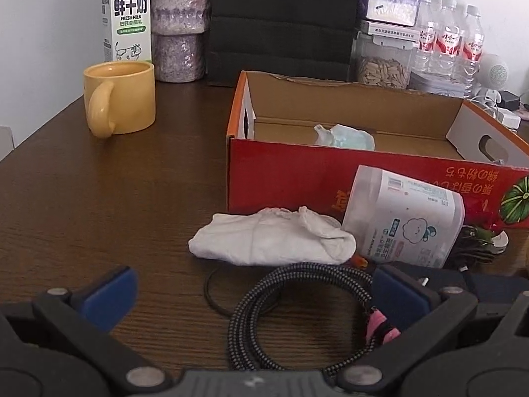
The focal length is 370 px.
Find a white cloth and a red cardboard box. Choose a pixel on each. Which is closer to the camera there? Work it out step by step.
White cloth: at (270, 237), depth ≈ 24.9 cm
Red cardboard box: at (440, 141), depth ≈ 49.9 cm
Compare the depths: 24.9 < 49.9
Answer: white cloth
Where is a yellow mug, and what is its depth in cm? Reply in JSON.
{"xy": [118, 89], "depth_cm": 41.1}
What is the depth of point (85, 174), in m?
0.355
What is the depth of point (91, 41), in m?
0.722
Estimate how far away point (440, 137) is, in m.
0.502
